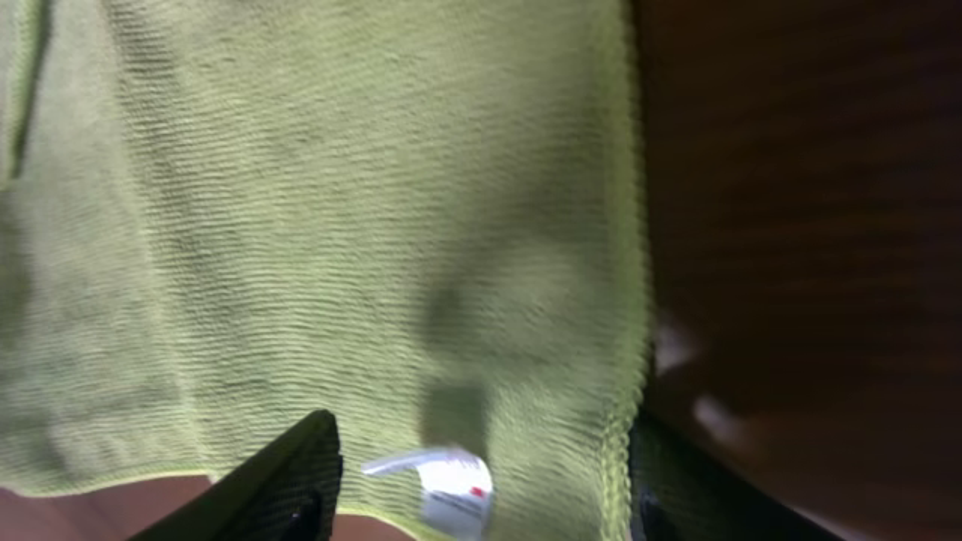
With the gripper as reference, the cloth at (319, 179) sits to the left.
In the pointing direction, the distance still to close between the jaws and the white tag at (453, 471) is 1.5 centimeters.
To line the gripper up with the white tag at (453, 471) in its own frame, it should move 0.6 centimeters to the left and 2.2 centimeters down.
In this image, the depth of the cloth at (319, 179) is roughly 11.7 centimeters.
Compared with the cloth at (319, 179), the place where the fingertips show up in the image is lower.
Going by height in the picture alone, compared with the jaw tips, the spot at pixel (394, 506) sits lower.
